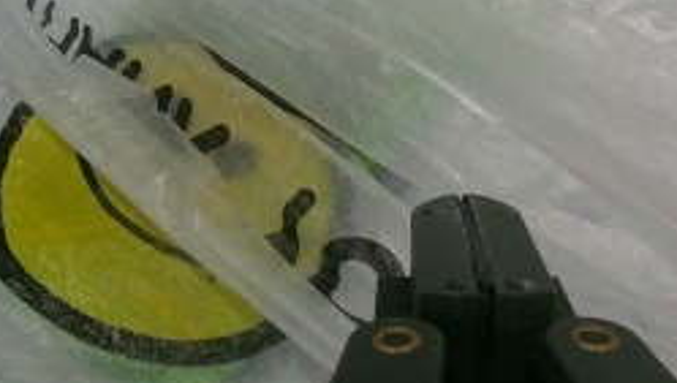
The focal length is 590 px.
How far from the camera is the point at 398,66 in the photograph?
177mm

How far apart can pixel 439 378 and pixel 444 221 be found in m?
0.035

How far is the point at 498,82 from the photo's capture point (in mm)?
164

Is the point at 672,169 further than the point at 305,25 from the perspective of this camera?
No

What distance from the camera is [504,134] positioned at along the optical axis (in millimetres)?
158

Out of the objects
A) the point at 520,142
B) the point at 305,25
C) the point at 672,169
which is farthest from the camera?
the point at 305,25

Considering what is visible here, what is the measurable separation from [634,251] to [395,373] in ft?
0.283

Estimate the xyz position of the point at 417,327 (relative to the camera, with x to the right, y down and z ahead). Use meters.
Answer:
(0.010, 0.017, 0.071)

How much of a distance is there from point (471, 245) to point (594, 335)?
0.077ft

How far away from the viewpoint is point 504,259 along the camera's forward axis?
0.264ft

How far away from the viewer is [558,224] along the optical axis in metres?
0.137

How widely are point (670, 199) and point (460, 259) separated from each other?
7.2cm

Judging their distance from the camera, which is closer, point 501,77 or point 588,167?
point 588,167

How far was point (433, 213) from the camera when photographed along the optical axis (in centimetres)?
9.5

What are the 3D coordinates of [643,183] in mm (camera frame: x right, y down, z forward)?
(71, -2, 130)

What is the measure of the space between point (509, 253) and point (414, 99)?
0.097 m

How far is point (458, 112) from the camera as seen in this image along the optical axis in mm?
166

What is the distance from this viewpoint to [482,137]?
160mm

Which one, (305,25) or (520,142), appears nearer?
(520,142)

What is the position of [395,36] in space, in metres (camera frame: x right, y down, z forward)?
(0.018, -0.047, 0.182)

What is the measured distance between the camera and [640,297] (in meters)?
0.118

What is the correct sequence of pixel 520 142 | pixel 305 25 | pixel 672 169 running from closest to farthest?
pixel 672 169, pixel 520 142, pixel 305 25
